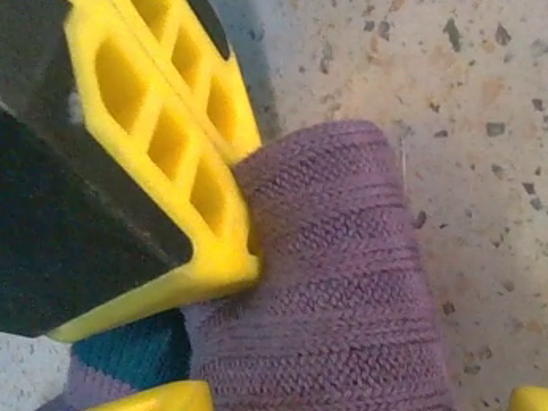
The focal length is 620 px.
The camera depth at the spot at [50, 299] is 3.6 inches.
From the spot at [253, 373] to the spot at [172, 146] it is 1.5 inches.
distance from the spot at [380, 327] to the spot at [50, 299] is roughly 1.9 inches
The actual distance between the spot at [105, 207] and the spot at [105, 351] is close to 2.7 inches.
Of the spot at [105, 207] and the spot at [464, 302], the lower depth value goes to the spot at [105, 207].
Of the spot at [105, 351] and the spot at [172, 146], the shallower in depth is the spot at [172, 146].
